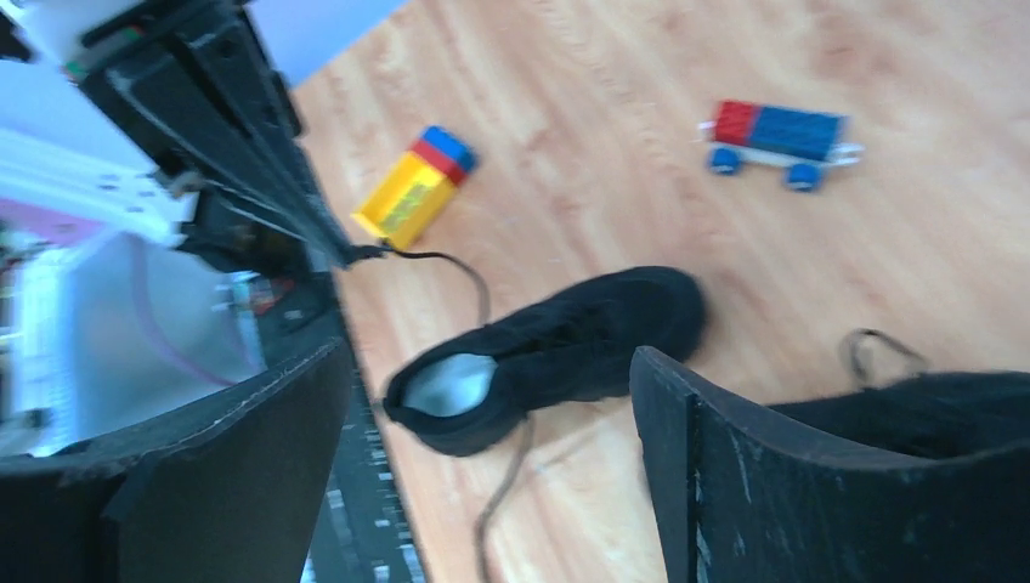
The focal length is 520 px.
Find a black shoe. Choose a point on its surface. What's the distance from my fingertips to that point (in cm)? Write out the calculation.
Where the fingertips would meet: pixel (488, 351), depth ≈ 14.9 cm
Black shoe: pixel (542, 358), depth ≈ 38.8 cm
Forward = object depth - fingertip depth = 38.8 - 14.9 = 23.9 cm
Right of the fingertips ≈ 3.0 cm
Down from the fingertips ≈ 3.4 cm
Distance = sqrt(forward^2 + right^2 + down^2) = sqrt(23.9^2 + 3.0^2 + 3.4^2) = 24.3 cm
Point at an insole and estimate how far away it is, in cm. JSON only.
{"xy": [448, 388], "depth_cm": 45.4}
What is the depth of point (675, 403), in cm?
10.7
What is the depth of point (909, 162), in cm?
41.5
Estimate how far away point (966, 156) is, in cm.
40.0
